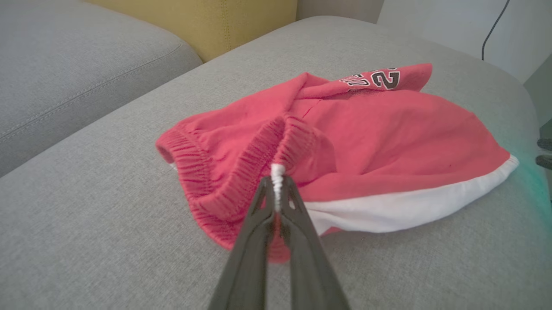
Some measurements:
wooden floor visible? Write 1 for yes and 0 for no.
0

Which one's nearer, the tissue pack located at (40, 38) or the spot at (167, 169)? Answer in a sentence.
I can't tell, because I don't see any tissue pack.

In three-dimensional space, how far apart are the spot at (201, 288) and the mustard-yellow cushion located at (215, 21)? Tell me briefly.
About 0.516 m.

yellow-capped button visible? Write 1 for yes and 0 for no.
0

